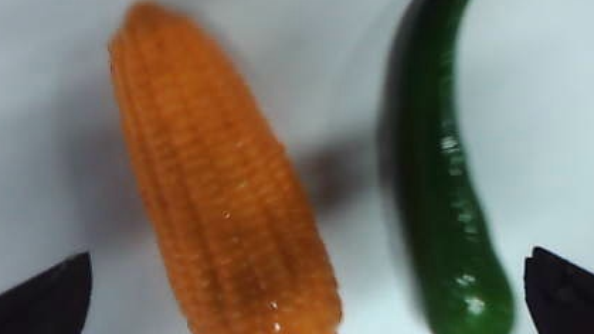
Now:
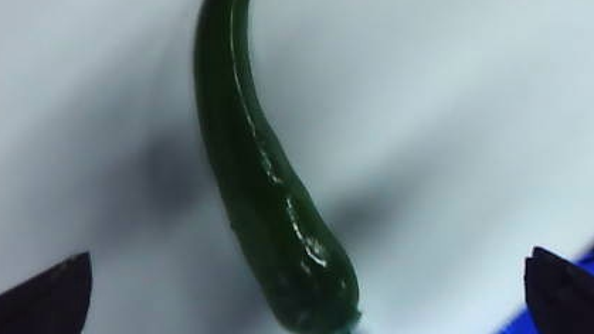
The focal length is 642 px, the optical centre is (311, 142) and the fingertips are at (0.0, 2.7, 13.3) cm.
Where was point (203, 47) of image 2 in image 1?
[415, 46]
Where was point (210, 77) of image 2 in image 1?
[420, 78]
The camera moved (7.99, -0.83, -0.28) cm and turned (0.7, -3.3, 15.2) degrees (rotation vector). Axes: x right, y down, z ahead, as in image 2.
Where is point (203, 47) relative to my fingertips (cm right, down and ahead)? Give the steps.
In image 1: (415, 46)
Lens distortion: small
Corrected for the turn = (415, 46) rotated by (-0.7, 3.3, -15.2) degrees = (425, 24)
Disparity in x = 425 - 203 = 222 px
Pixels from centre = 425 - 311 = 114 px
Depth = (focal length * move right - pixels from centre * move ahead) / disparity = (642 * 7.99 - 114 * (-0.28)) / 222 = (5129.58 - (-31.92)) / 222 = 5161.5 / 222 = 23.2 cm
Right of the camera = (x - centre x) * depth / focal length = (203 - 311) * 23.2 / 642 = -3.9 cm
Down from the camera = (y - centre y) * depth / focal length = (47 - 142) * 23.2 / 642 = -3.4 cm
Offset = (right, down, depth) - fingertips = (-3.9, -3.4, 23.2) - (0.0, 2.7, 13.3) = (-3.9, -6.1, 9.9) cm
Between the fingers? no
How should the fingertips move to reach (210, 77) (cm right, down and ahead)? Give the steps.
In image 1: (420, 78)
Lens distortion: small
Corrected for the turn = (420, 78) rotated by (-0.7, 3.3, -15.2) degrees = (438, 54)
Disparity in x = 438 - 210 = 228 px
Pixels from centre = 438 - 311 = 127 px
Depth = (focal length * move right - pixels from centre * move ahead) / disparity = (642 * 7.99 - 127 * (-0.28)) / 228 = (5129.58 - (-35.56)) / 228 = 5165.14 / 228 = 22.7 cm
Right of the camera = (x - centre x) * depth / focal length = (210 - 311) * 22.7 / 642 = -3.6 cm
Down from the camera = (y - centre y) * depth / focal length = (77 - 142) * 22.7 / 642 = -2.3 cm
Offset = (right, down, depth) - fingertips = (-3.6, -2.3, 22.7) - (0.0, 2.7, 13.3) = (-3.6, -5.0, 9.4) cm
Between the fingers? no
